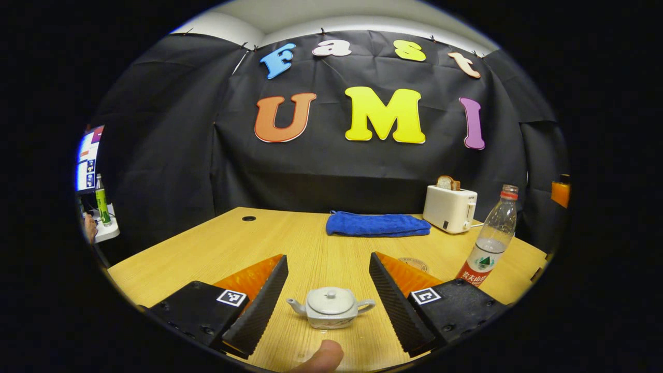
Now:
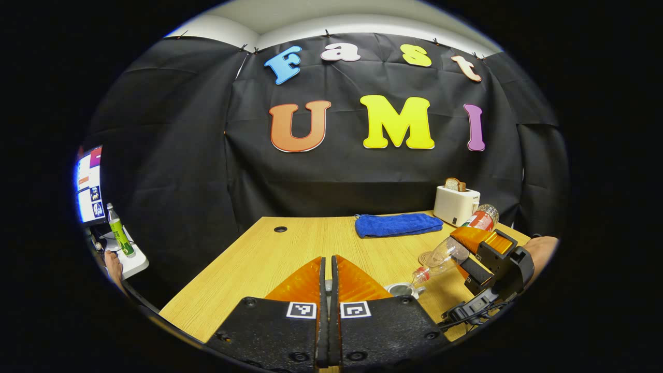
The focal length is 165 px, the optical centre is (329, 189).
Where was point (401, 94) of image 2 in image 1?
[390, 86]
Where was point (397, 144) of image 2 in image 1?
[382, 136]
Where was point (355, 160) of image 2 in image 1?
[336, 152]
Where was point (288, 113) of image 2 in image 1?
[274, 105]
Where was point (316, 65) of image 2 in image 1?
[307, 60]
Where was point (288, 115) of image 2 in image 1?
[273, 107]
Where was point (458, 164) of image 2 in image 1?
[453, 162]
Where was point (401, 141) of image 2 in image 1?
[387, 133]
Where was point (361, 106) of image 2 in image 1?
[346, 98]
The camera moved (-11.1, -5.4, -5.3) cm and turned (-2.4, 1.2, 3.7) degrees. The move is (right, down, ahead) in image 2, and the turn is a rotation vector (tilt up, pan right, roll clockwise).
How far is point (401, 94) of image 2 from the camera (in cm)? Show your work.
Same point in image 1: (390, 86)
Lens distortion: too large to triangulate
Depth ≈ 61.1 cm
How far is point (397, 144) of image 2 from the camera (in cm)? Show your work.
Same point in image 1: (382, 136)
Lens distortion: too large to triangulate
Depth ≈ 65.7 cm
